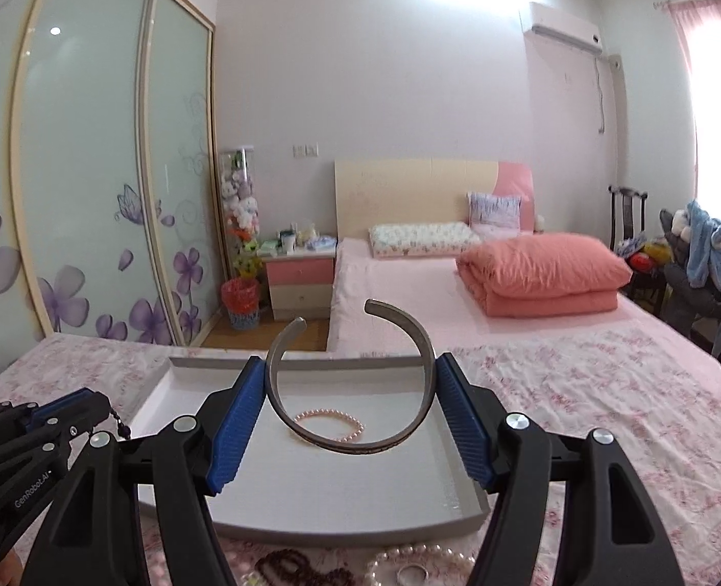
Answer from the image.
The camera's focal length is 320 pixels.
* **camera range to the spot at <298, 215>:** 2.19 m.
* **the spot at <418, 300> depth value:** 1.29 m.
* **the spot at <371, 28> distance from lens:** 1.67 m.
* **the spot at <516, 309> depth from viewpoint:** 1.08 m.
